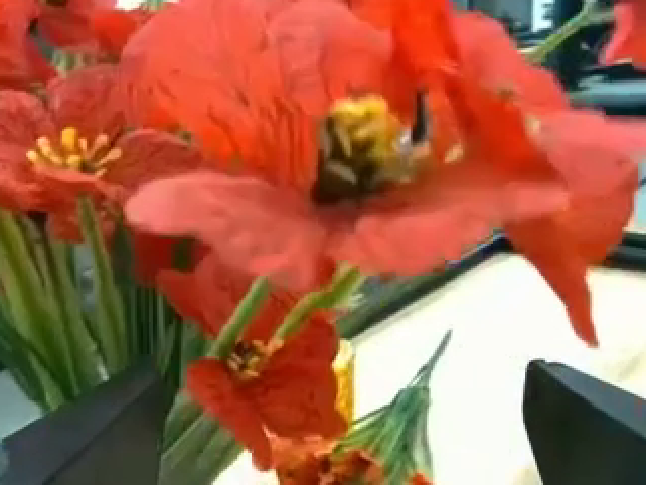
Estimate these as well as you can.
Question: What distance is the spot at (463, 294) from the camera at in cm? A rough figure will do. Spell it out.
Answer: Seventy-three centimetres.

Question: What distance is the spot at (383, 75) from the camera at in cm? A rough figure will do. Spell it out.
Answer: Ten centimetres.

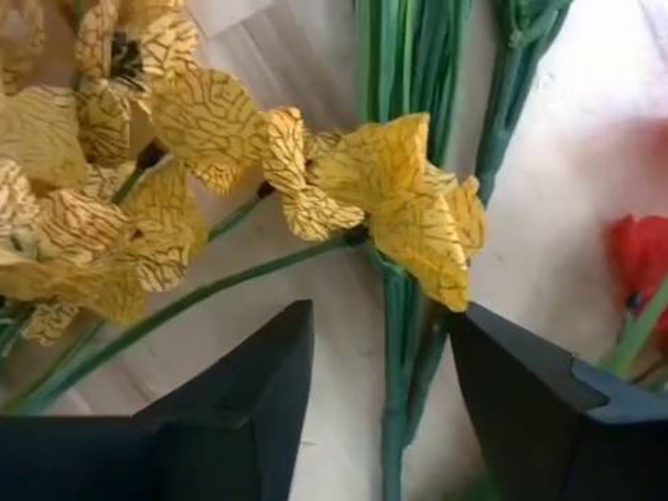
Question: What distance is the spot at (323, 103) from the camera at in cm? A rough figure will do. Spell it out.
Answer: Ten centimetres.

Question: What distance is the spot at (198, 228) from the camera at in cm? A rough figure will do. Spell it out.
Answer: Eight centimetres.

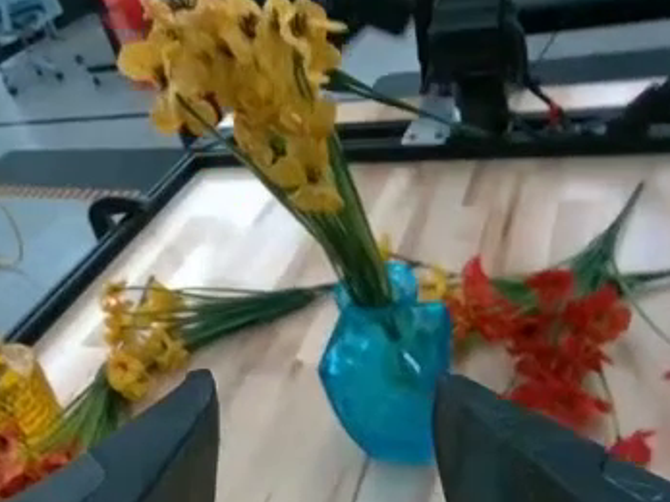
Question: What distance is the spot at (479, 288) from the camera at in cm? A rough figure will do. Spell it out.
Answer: Forty-three centimetres.

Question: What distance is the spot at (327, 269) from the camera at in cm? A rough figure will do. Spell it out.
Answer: Fifty-nine centimetres.

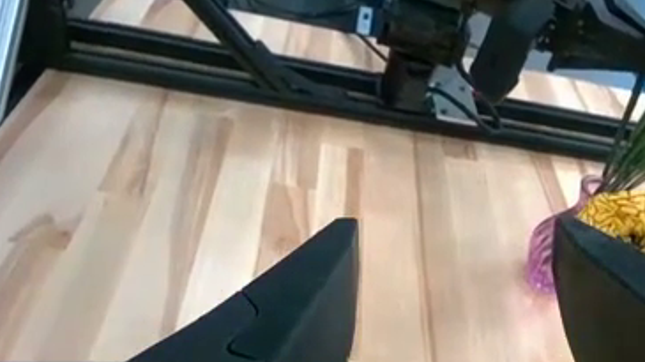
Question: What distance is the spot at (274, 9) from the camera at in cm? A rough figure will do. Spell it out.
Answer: Two hundred twenty-two centimetres.

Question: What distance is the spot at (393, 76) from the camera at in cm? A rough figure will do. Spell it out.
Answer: Sixty centimetres.

